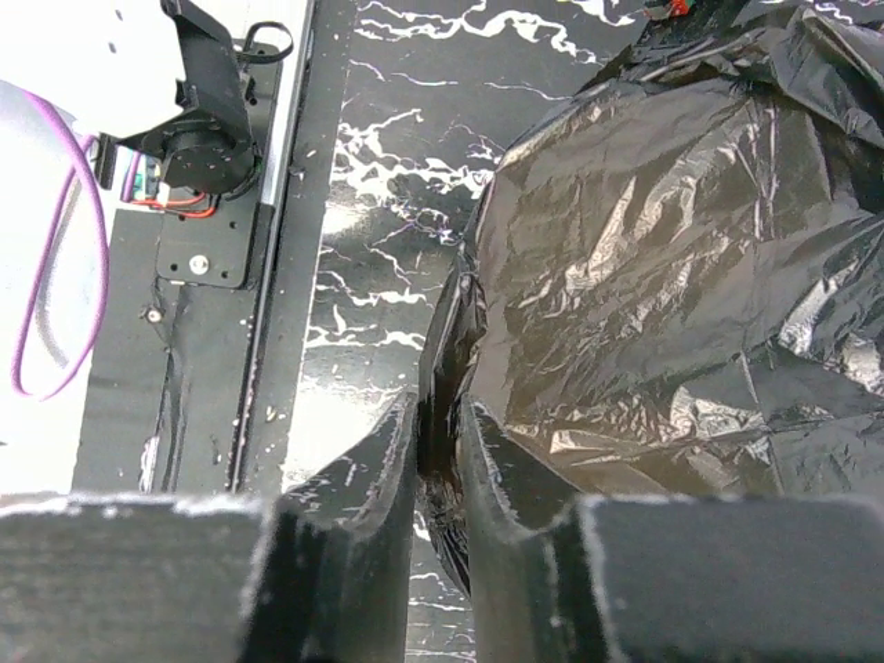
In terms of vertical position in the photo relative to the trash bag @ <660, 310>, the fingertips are further down.
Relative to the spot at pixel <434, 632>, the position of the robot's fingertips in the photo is higher.
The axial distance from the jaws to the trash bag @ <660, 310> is 2.9 cm.
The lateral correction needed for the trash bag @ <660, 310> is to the right.
